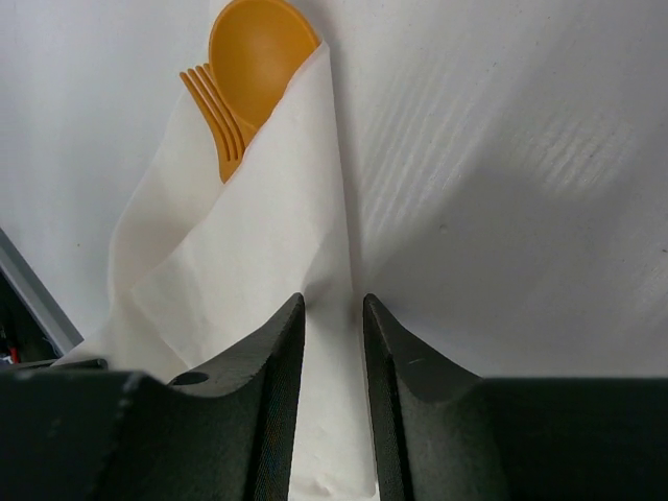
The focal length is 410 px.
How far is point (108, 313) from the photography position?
27.7 cm

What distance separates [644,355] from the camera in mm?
106

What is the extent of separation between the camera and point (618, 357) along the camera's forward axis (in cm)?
10.9

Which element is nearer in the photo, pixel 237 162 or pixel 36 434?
pixel 36 434

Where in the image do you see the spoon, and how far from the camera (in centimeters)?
(261, 42), 13.6 centimeters

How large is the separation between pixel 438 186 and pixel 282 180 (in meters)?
0.058

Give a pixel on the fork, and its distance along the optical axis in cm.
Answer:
(213, 116), 15.9 cm

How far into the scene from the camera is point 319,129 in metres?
0.138

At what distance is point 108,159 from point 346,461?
20.7 centimetres

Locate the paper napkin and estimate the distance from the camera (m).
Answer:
(252, 261), 0.175 m

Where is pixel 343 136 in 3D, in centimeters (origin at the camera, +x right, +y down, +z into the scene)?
(0.2, -4.1, 14.1)

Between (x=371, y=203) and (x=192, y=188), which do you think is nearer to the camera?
(x=371, y=203)

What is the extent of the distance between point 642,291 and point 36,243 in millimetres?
392

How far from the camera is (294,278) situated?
0.536ft

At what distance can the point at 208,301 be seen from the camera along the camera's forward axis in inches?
8.08

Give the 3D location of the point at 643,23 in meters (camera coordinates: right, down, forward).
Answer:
(0.070, -0.053, 0.093)

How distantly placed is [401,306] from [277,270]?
54mm

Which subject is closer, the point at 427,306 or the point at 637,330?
the point at 637,330

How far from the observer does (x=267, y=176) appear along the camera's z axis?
156 mm

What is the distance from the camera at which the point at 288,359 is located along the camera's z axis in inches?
3.76
